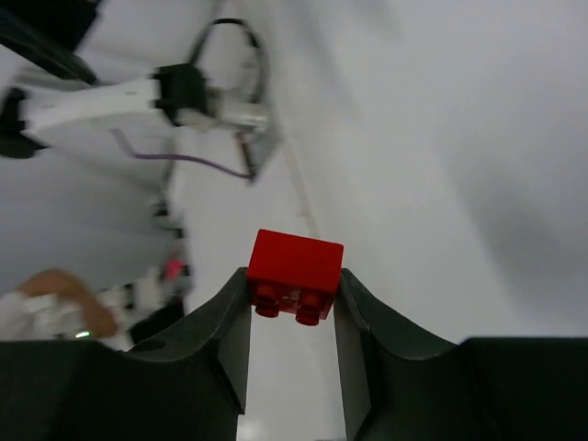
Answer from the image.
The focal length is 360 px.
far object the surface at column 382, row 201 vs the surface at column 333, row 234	surface at column 333, row 234
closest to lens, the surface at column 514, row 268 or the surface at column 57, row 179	surface at column 514, row 268
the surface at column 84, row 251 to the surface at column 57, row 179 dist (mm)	478
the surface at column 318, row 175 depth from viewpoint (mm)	487
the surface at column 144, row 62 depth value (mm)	848
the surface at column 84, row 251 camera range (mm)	1501
